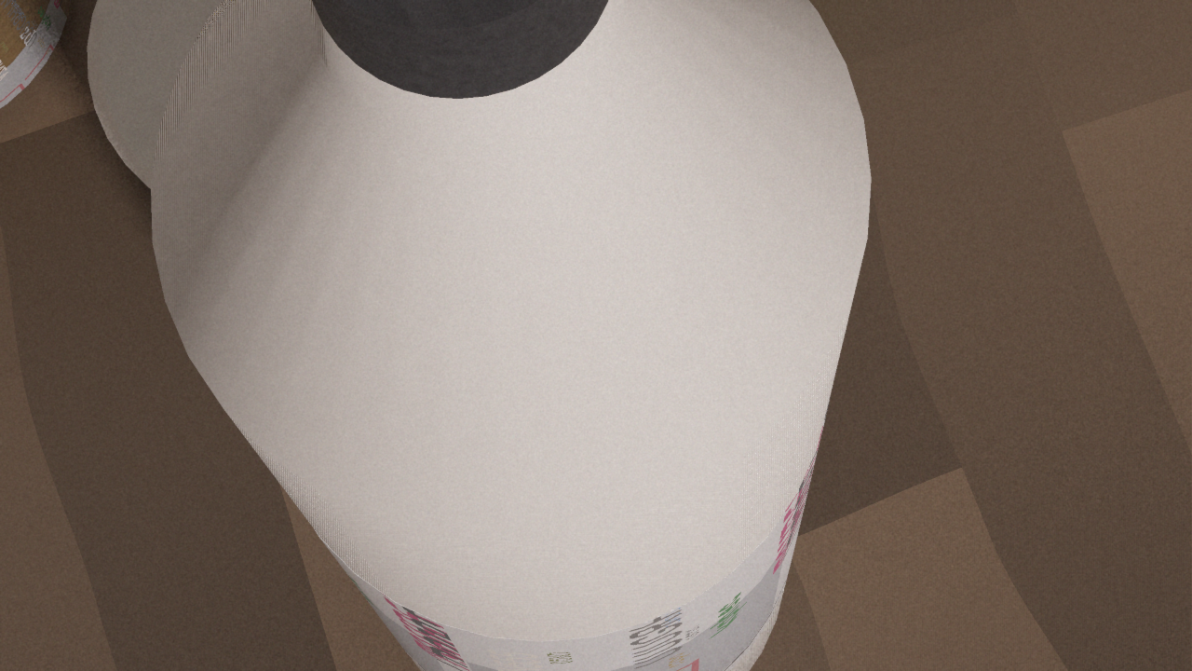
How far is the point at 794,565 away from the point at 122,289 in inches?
6.48

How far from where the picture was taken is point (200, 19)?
53.6 centimetres

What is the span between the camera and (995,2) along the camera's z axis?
1.760 ft

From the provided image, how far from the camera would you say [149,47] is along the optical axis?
0.528 metres

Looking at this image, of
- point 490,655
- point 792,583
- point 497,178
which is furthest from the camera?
point 792,583

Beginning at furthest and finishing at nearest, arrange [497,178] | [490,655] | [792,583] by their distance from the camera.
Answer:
[792,583]
[490,655]
[497,178]

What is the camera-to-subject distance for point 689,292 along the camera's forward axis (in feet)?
0.820

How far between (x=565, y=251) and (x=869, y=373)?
0.283 metres

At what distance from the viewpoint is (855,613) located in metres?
0.497

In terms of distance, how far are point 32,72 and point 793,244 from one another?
0.314 metres

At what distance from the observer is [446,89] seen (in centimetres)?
21.4

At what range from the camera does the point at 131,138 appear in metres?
0.511

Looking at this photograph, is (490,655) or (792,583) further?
(792,583)

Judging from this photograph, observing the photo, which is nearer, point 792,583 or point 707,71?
point 707,71

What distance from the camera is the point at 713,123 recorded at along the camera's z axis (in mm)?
244

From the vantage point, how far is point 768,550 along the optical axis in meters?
0.360

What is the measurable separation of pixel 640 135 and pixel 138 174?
29.1 cm

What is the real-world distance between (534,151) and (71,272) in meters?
0.320

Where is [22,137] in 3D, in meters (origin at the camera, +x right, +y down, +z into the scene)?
(-0.134, -0.046, 0.536)

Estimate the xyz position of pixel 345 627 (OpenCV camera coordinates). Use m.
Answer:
(-0.054, 0.064, 0.500)

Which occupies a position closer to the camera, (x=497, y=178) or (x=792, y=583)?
(x=497, y=178)

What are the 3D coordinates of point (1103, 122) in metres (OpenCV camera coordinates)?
(0.116, -0.049, 0.527)

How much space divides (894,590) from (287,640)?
132 millimetres
